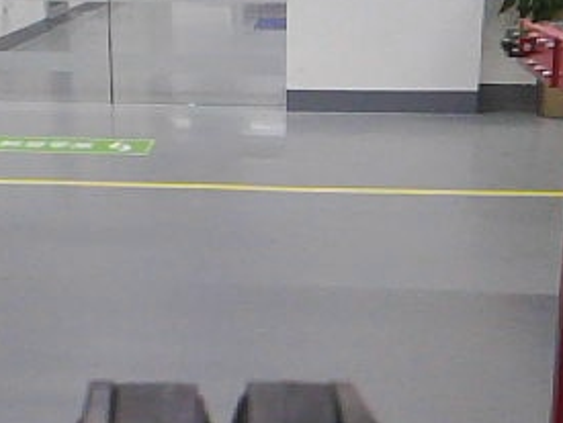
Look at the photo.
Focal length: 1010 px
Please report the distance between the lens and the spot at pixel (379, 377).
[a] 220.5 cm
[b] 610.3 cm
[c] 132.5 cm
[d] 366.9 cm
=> a
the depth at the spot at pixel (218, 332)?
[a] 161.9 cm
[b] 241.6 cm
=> b
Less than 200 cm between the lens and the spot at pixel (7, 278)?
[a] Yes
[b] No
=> b
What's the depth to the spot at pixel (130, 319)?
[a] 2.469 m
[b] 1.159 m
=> a
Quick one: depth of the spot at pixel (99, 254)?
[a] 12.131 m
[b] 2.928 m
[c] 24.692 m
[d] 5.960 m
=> b
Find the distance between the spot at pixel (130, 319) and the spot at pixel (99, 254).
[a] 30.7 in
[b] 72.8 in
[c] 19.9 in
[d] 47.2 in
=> c
